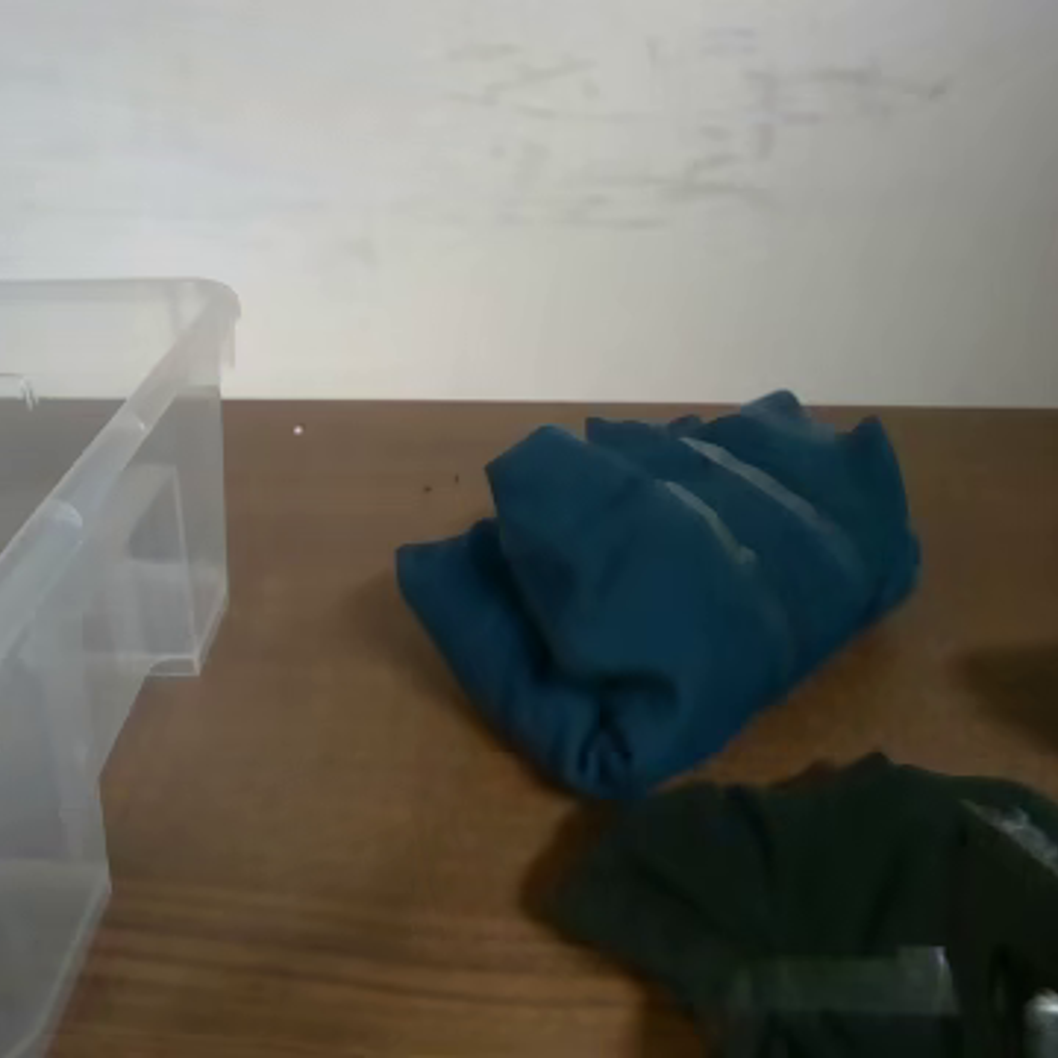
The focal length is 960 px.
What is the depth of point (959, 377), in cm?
58.3
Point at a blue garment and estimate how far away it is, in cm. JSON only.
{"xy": [695, 545], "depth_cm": 30.5}
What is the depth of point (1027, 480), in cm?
50.8
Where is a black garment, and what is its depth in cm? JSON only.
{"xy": [742, 877], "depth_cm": 25.6}
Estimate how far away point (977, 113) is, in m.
0.51
